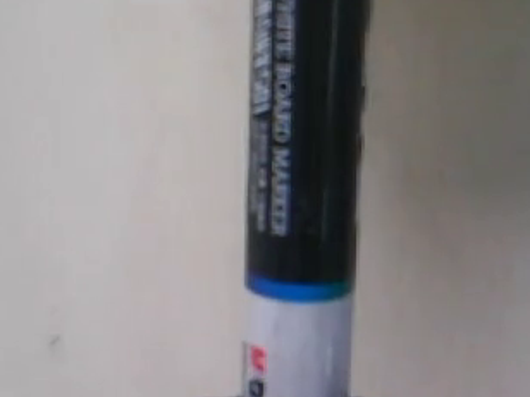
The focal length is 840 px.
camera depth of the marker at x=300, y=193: 0.098m
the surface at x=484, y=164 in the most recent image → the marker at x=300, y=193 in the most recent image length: 0.079m
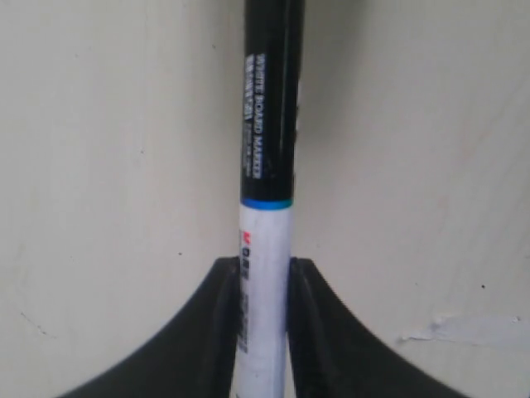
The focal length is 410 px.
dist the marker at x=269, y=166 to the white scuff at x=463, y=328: 0.154m
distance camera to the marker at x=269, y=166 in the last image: 0.099m
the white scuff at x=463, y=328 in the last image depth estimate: 0.197m
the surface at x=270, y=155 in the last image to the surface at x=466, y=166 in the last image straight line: 0.099m
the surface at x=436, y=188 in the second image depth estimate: 0.166m
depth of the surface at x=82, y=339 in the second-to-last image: 0.181m
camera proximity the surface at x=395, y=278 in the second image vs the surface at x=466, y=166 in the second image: The surface at x=466, y=166 in the second image
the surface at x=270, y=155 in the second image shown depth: 0.099m
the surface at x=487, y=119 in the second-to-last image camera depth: 0.165m
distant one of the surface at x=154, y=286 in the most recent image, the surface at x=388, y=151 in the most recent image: The surface at x=154, y=286 in the most recent image
